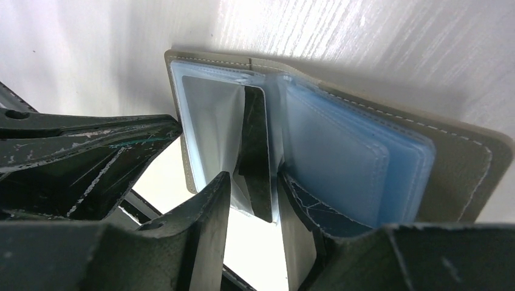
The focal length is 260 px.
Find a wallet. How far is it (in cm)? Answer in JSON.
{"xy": [394, 165], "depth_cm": 9.9}
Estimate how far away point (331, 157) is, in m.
0.115
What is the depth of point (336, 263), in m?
0.052
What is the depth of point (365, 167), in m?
0.105
